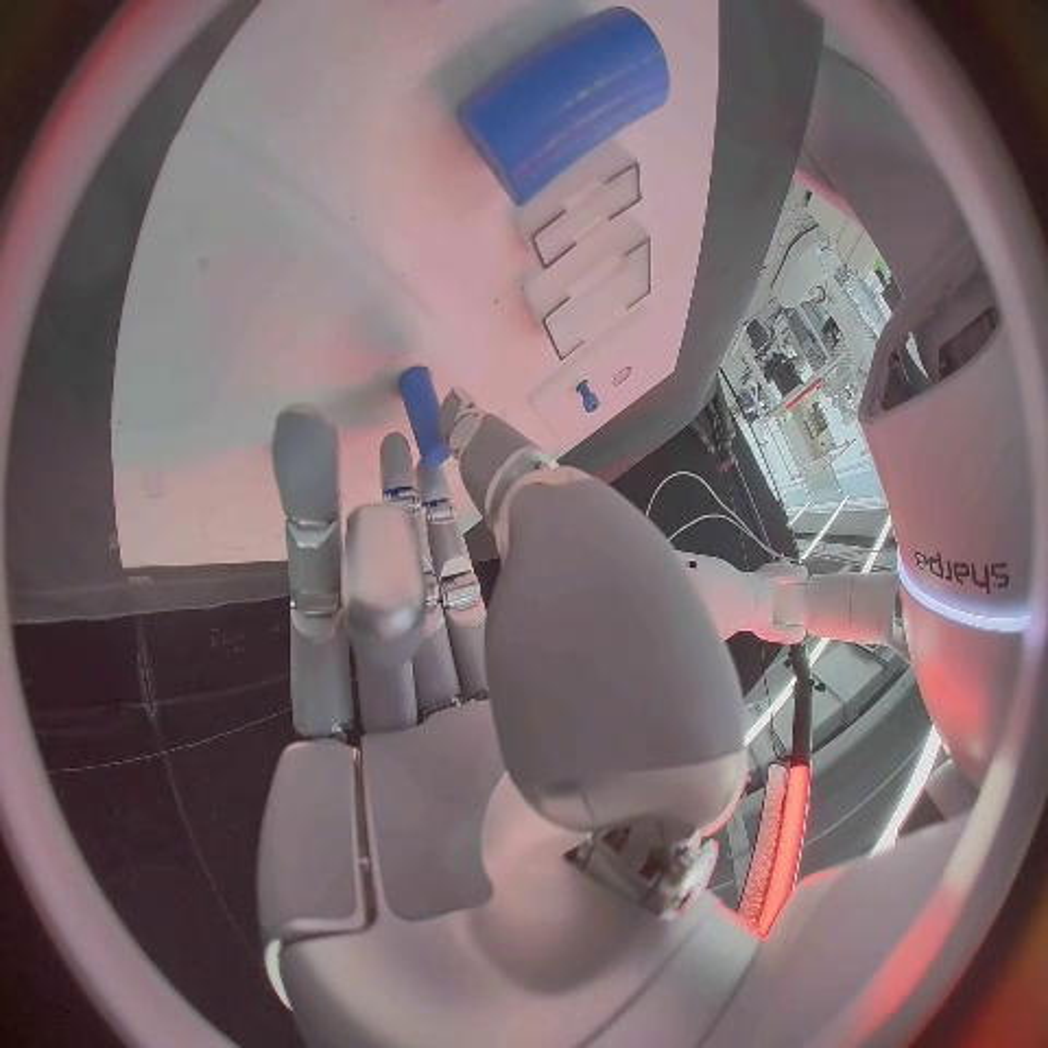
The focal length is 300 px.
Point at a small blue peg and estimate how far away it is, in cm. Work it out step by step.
Position in the image: (422, 413)
Endpoints: (409, 367), (440, 465)
Size in the image = √((440 − 409)² + (465 − 367)²) = 103 px
True size ≈ 4.6 cm
Distance = focal length × true size ÷ size in the image = 300 × 4.6 ÷ 103 = 13.4 cm
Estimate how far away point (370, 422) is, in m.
0.159
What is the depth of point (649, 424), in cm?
46.2
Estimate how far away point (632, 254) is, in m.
0.119
